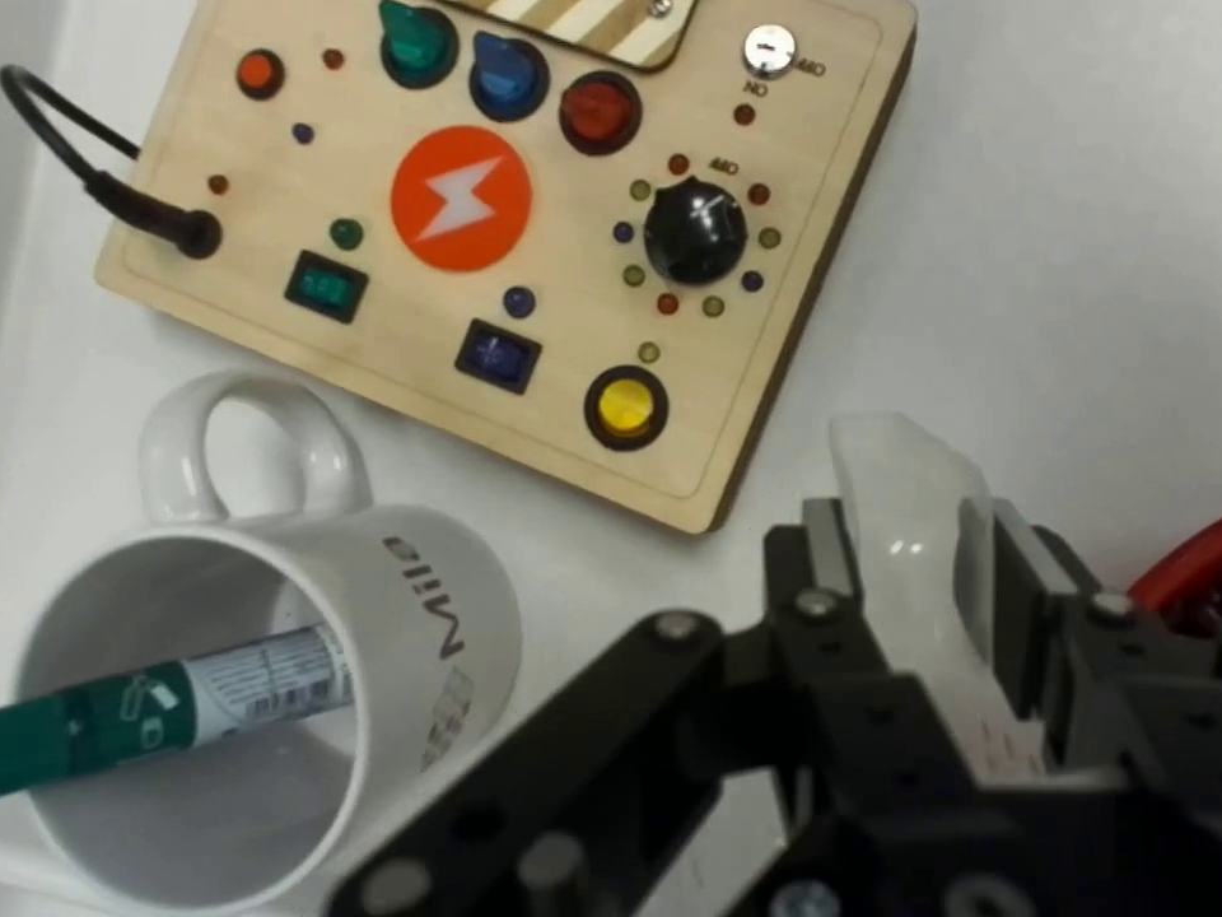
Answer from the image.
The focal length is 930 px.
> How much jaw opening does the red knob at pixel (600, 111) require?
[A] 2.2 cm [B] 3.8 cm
A
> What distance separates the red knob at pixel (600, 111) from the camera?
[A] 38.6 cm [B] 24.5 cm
B
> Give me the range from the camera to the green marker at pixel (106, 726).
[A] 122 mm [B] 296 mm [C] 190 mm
C
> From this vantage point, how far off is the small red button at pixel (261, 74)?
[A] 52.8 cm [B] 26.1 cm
B
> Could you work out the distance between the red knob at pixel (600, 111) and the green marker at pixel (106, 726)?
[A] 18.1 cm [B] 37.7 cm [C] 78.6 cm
A
